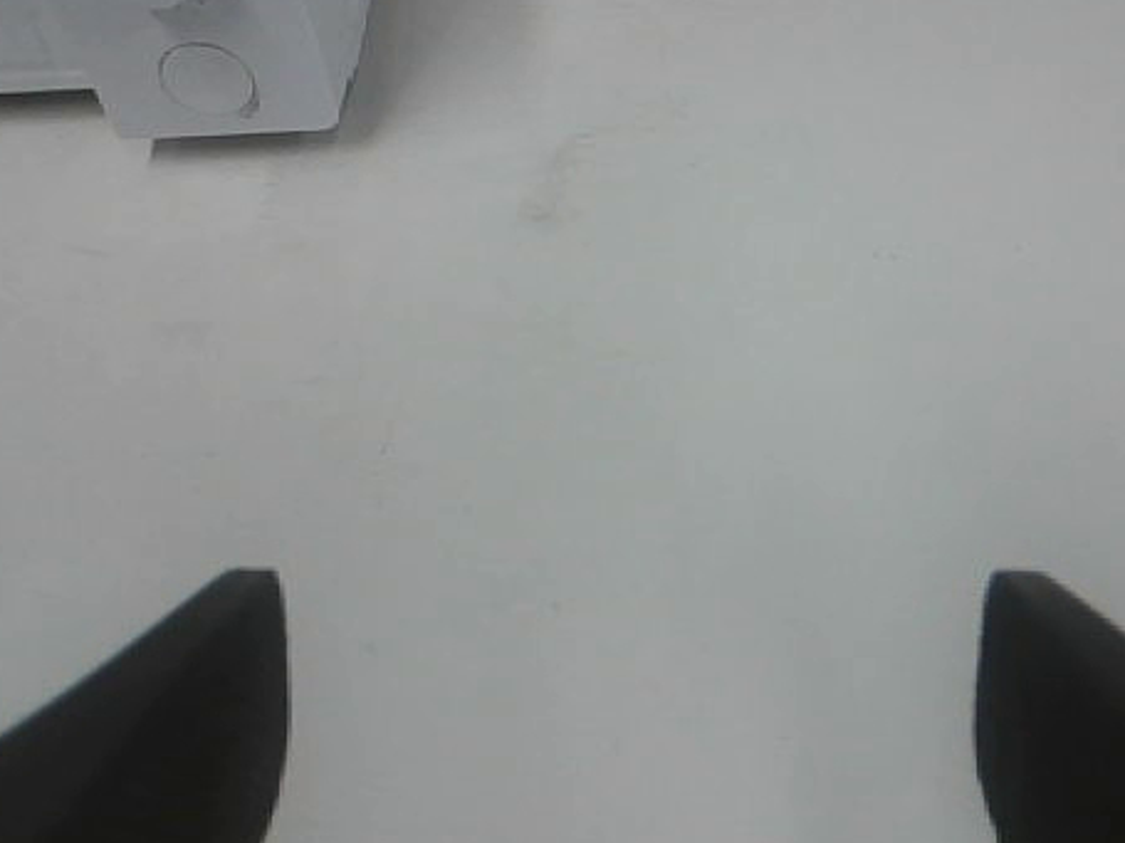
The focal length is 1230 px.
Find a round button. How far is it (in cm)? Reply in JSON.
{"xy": [203, 77], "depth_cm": 49.4}
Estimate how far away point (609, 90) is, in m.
0.552
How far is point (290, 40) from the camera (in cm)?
48.2
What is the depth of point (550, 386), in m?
0.444
